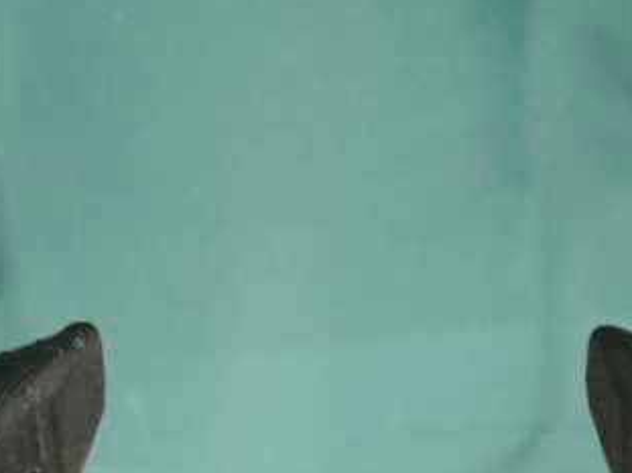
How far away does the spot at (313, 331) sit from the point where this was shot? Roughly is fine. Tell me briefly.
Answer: I'd say 42 centimeters.
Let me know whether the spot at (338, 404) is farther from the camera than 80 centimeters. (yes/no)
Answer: No
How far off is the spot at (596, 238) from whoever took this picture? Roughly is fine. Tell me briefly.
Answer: It's about 41 centimeters away.
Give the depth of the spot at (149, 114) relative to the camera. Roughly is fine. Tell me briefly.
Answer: Close to 39 centimeters.
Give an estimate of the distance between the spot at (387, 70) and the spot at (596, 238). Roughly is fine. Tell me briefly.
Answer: Best guess: 9 centimeters.
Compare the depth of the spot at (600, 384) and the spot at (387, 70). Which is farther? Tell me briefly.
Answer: My answer is the spot at (387, 70).
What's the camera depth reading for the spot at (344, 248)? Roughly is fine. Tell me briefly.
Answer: It's 41 centimeters away.
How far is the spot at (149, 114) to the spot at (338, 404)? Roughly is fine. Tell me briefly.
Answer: They're about 12 centimeters apart.
